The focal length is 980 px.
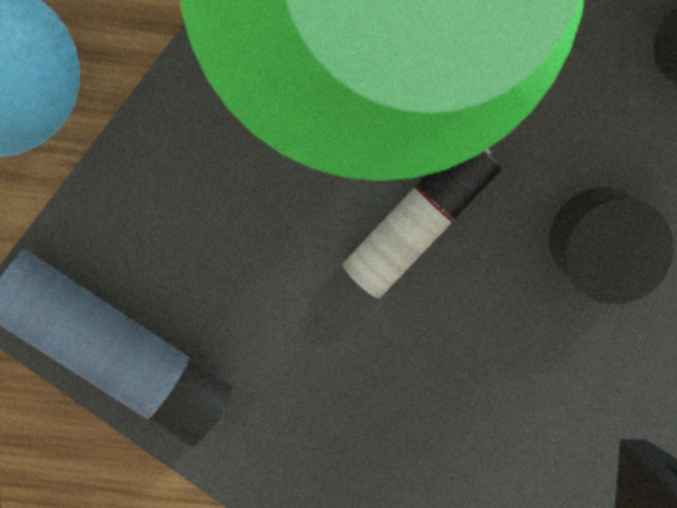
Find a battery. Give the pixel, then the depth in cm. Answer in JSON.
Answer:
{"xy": [418, 222], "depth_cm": 26.8}

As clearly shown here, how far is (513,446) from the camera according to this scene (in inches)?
11.84

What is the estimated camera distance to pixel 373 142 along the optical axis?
5.44 inches

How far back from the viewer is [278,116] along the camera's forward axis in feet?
0.463

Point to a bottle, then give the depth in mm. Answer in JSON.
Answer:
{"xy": [381, 48], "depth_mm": 98}

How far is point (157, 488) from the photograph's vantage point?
29.9 cm

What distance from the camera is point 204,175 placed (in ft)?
0.909

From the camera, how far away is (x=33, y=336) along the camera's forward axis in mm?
265

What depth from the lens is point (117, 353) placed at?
267 mm

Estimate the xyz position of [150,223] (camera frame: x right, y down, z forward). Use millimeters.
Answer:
(-53, -9, 279)

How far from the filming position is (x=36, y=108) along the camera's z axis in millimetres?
236

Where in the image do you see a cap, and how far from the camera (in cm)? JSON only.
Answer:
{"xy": [611, 245], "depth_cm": 26.7}
